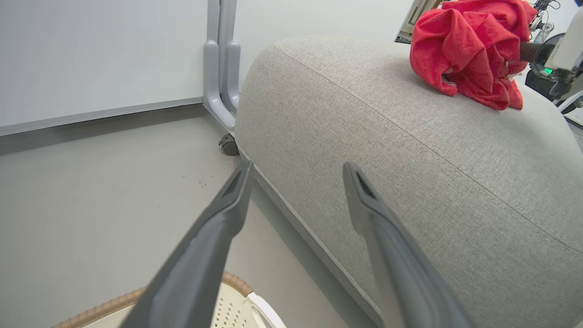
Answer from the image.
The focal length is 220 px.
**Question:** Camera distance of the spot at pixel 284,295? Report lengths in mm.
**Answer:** Looks like 391 millimetres.

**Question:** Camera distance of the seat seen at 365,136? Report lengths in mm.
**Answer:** Looks like 265 millimetres.

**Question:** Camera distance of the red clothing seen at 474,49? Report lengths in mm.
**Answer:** Looks like 251 millimetres.

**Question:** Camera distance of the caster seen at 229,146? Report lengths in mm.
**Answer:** Looks like 597 millimetres.

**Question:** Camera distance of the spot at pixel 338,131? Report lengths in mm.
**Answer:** Looks like 284 millimetres.

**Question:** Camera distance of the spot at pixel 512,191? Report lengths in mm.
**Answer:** Looks like 205 millimetres.

